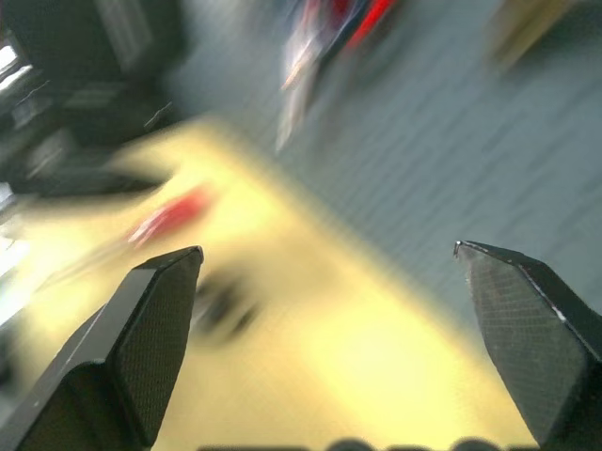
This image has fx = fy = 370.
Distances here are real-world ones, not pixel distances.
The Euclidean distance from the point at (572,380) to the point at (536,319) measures 12 millimetres.
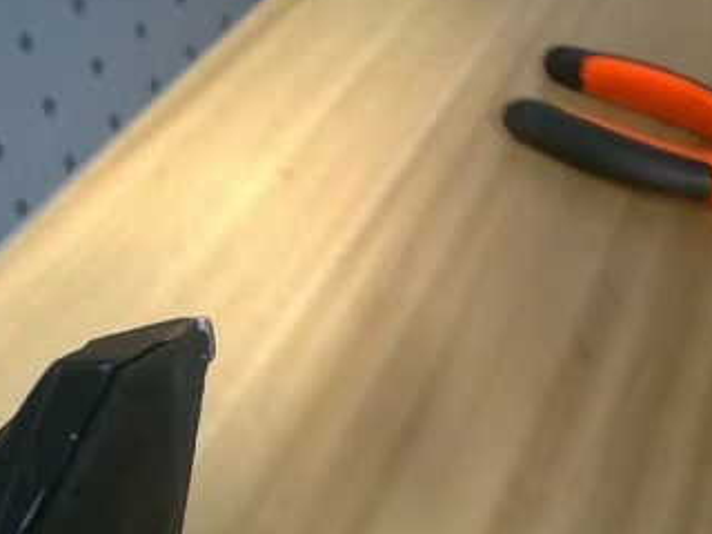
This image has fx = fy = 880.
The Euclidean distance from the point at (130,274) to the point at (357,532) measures 117 millimetres.
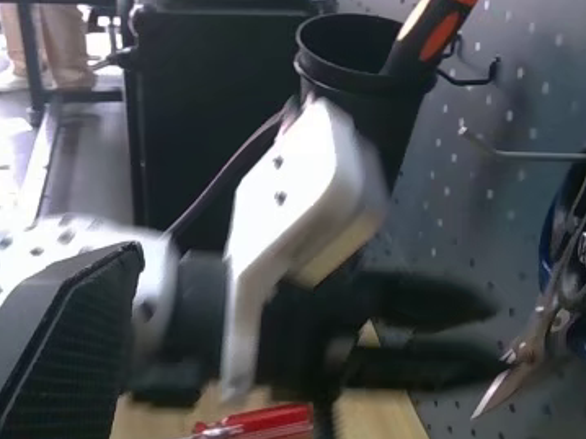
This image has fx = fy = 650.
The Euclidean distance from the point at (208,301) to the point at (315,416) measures 68 millimetres.
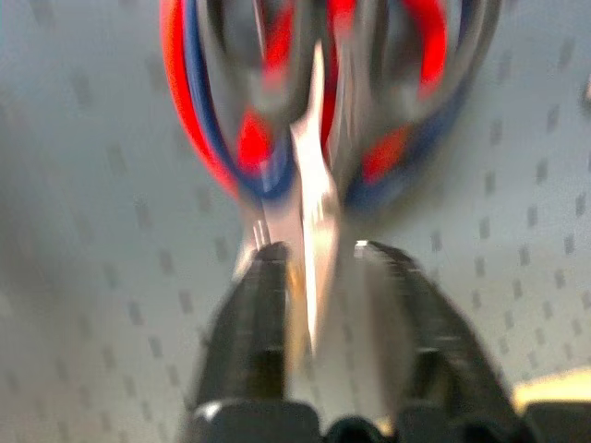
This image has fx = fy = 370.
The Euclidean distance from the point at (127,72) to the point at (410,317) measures 131 millimetres.
